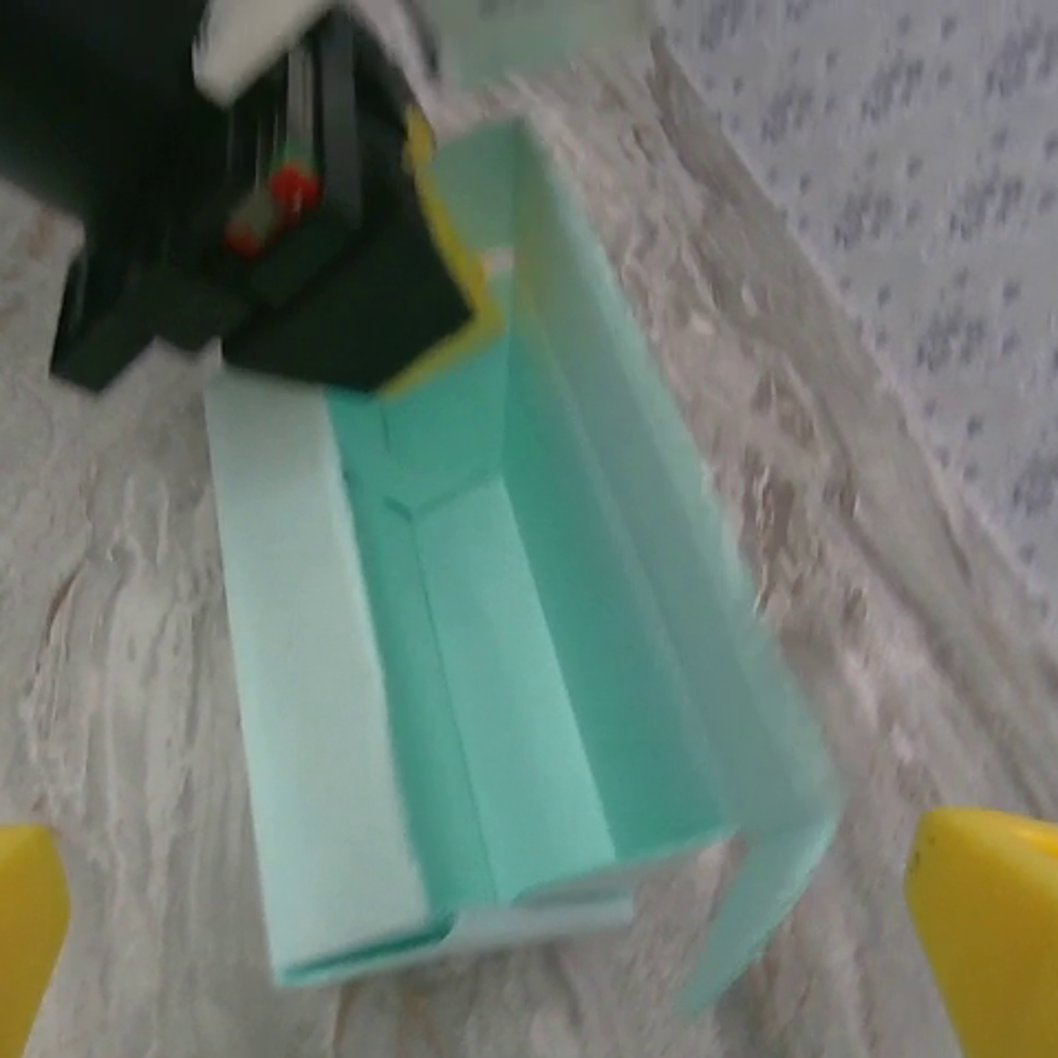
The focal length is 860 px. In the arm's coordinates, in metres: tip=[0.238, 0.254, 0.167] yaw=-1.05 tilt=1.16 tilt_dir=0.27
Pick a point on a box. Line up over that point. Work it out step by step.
Box: pixel (474, 640)
Where the gripper would land: (172, 1035)
Error right in the image: about 0.066 m
Error up in the image: about 0.109 m
Image right, in the arm's axes = (cos(yaw), sin(yaw)) = (cos(-1.05), sin(-1.05)) = (0.498, -0.867)
Image up, in the arm's axes = (-sin(yaw), cos(yaw)) = (0.867, 0.498)
Move = error right * image right + error up * image up = 0.066 * (0.498, -0.867) + 0.109 * (0.867, 0.498) = (0.127, -0.003) m
Goal = tip + move = (0.238, 0.254) + (0.127, -0.003) = (0.365, 0.251) m
Distance to move = sqrt(0.127^2 + (-0.003)^2) = 0.127 m
Lined up to begin with (within 0.02 m)? 0.127 >= 0.02, so no
